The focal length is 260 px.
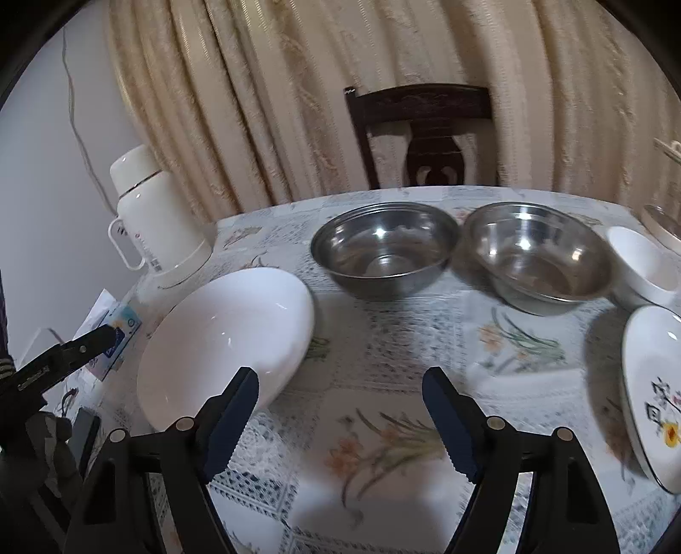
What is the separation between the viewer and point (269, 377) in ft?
0.659

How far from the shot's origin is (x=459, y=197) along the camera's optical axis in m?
0.367

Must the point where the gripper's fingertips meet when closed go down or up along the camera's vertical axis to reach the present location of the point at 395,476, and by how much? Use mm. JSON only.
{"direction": "down", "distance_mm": 72}

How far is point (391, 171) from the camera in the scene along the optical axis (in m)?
0.690

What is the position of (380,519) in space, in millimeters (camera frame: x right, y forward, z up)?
(23, 114, -130)

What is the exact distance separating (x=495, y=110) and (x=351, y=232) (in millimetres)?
485

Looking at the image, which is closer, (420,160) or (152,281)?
(152,281)

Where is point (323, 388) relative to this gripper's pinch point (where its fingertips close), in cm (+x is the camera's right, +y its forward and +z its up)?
(-1.5, 6.5, -3.1)

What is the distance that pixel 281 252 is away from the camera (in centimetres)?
36.6

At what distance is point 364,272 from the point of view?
283 millimetres

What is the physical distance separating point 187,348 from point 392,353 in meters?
0.222

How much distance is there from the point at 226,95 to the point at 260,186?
0.319 meters

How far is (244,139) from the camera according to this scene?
628 millimetres

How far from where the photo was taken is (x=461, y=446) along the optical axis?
2.38 inches

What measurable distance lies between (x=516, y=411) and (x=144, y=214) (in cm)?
50.8

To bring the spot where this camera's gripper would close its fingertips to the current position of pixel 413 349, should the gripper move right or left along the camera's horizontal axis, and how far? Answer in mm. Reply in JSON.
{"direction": "right", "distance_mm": 56}

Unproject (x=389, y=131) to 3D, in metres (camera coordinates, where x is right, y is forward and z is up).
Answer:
(0.130, 0.610, 0.464)

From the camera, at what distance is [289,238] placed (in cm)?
39.7

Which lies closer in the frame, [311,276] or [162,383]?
[162,383]

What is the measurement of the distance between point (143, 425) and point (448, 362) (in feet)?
0.982

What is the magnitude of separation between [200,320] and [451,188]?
0.422 m

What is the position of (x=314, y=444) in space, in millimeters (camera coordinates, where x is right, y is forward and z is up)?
(-19, 161, -99)

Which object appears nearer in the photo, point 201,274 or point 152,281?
point 201,274

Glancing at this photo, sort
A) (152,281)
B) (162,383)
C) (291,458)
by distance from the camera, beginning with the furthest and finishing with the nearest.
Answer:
(152,281) > (162,383) > (291,458)

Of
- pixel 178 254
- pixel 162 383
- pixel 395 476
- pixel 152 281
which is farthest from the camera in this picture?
pixel 152 281

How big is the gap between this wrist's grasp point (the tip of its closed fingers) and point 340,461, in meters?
0.072

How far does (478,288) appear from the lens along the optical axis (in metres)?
0.230
